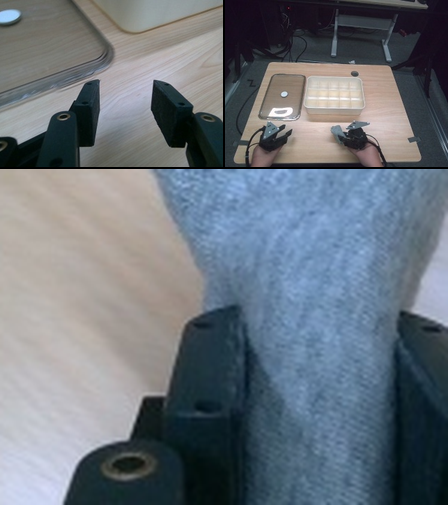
- How far is point (71, 197) from me, looking through this camera, in cm?
= 17.5
- Which has more distance from the camera: the rolled grey sock near (304, 279) or point (125, 246)?
= point (125, 246)
- Work out how far point (146, 345) is from the camera's viewpoint. Answer in cm.
= 15.2
- What depth does the camera see point (91, 494) at, in cm?
= 6.6
- Could you work out the distance between the rolled grey sock near (304, 279) and point (91, 494), in cm?
= 4.2
- How far is point (71, 197) from point (13, 328), in cm?
= 3.8
- Which of these two is further from the camera: point (310, 240), point (13, 328)?
= point (13, 328)
- Give the depth of point (231, 203) relative to the camera. Answer in cm.
= 9.7
